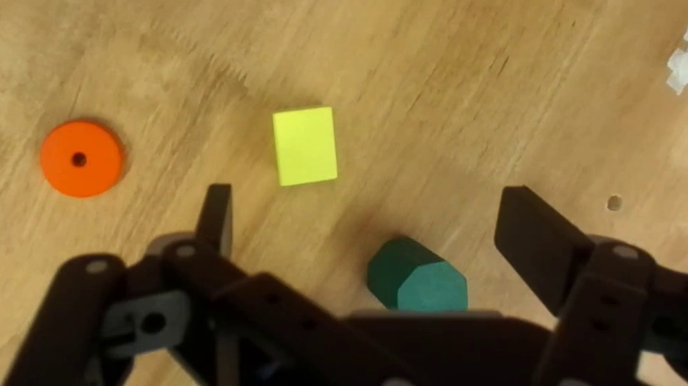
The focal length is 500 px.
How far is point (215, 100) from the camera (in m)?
0.250
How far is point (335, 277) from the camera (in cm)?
27.2
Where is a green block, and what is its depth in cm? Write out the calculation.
Pixel: (418, 277)
Edges: (367, 274), (462, 274)
Span in pixels = 462 − 367 = 95 px
Actual span ≈ 4.9 cm
Distance from the camera = focal length × actual span / span in pixels = 500 × 4.9 / 95 = 25.8 cm
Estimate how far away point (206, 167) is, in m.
0.253
